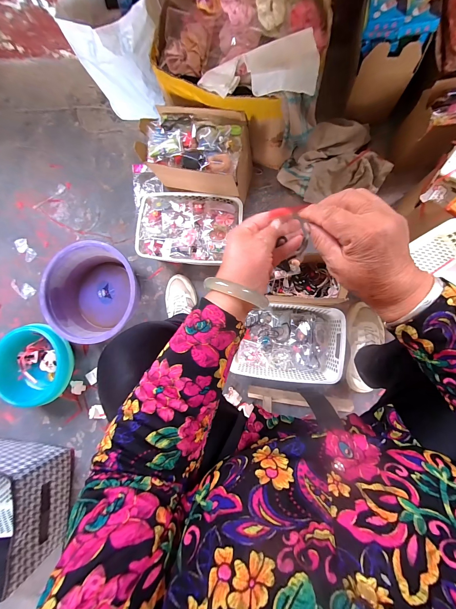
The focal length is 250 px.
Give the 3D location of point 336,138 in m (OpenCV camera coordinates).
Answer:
(0.299, -0.458, 0.703)

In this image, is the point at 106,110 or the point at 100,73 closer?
the point at 100,73

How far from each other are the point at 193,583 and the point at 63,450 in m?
0.86

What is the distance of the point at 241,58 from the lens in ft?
1.76

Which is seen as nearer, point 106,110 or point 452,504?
point 452,504

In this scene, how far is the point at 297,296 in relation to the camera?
677 mm

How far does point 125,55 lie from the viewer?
0.65 m

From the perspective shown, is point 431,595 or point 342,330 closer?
point 431,595

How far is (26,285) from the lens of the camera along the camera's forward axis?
87.8 centimetres

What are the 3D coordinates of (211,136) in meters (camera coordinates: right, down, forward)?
(-0.040, -0.396, 0.600)

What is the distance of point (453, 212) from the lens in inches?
19.87

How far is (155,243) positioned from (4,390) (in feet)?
2.15

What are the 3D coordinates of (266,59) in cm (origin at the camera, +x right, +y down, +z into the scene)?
(8.1, -51.2, 53.2)

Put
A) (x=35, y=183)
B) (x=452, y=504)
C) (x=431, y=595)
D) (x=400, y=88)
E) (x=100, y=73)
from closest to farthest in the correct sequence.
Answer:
(x=431, y=595), (x=452, y=504), (x=400, y=88), (x=100, y=73), (x=35, y=183)

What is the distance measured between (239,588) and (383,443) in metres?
0.19

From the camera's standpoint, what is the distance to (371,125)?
74.5 centimetres

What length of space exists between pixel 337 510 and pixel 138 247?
710mm

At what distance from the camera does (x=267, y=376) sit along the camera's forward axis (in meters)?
0.69

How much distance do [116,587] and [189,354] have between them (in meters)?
0.17

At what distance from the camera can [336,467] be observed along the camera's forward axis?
22.9cm

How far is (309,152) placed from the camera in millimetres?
695

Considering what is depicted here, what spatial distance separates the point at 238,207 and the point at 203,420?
60.3 centimetres

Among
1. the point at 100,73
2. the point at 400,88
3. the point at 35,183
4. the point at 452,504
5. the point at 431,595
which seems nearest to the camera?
the point at 431,595
